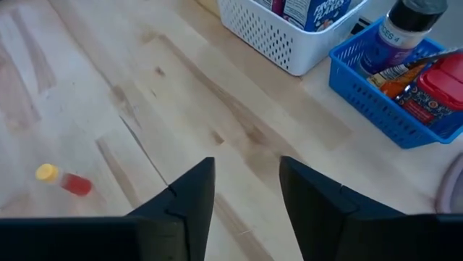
For alignment with the yellow cap at x=46, y=172, what lateral step should the arm take, in millimeters? Roughly is fine. Spell it out.
=> left one hundred eighty-five millimetres
What is the projected distance from the fingertips to the yellow cap at x=46, y=172 along the approach direction, in millimeters? Roughly is fine. Spell it out.
=> ninety-six millimetres
